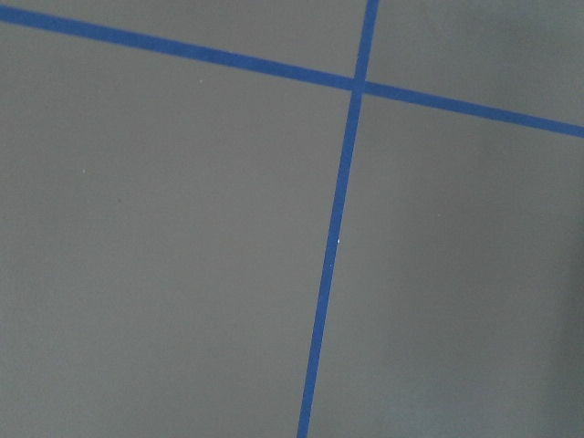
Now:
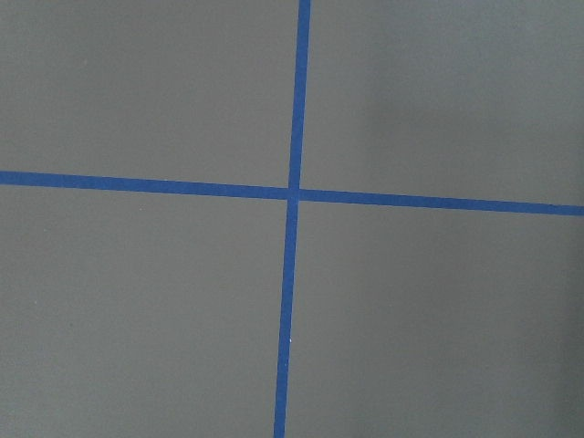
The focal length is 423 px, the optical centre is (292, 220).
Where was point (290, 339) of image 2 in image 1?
[337, 238]
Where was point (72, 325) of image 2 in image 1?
[121, 198]
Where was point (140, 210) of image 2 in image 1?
[201, 81]
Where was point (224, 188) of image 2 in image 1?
[290, 69]
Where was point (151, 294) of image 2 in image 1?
[205, 174]
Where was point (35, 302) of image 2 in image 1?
[83, 169]
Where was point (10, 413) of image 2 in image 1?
[50, 285]
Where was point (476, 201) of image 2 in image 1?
[532, 117]
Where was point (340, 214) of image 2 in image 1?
[401, 114]
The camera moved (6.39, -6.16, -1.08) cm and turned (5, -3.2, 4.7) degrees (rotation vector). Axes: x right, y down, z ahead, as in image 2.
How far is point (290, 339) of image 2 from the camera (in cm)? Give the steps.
In image 1: (337, 238)
Lens distortion: small
With the camera's turn undone = (337, 238) rotated by (-5, 3.2, -4.7) degrees = (364, 271)
Disparity in x = 364 - 290 = 74 px
Pixels from centre = 364 - 292 = 72 px
Depth = (focal length · move right - pixels from centre · move ahead) / disparity = (423 · 6.39 - 72 · (-1.08)) / 74 = (2702.97 - (-77.76)) / 74 = 2780.73 / 74 = 37.6 cm
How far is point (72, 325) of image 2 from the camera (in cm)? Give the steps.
In image 1: (121, 198)
Lens distortion: small
With the camera's turn undone = (121, 198) rotated by (-5, 3.2, -4.7) degrees = (148, 248)
Disparity in y = 248 - 325 = -77 px
Pixels from centre = 248 - 220 = 28 px
Depth = (focal length · move down - pixels from centre · move ahead) / disparity = (423 · (-6.16) - 28 · (-1.08)) / (-77) = (-2605.68 - (-30.24)) / (-77) = -2575.44 / (-77) = 33.4 cm
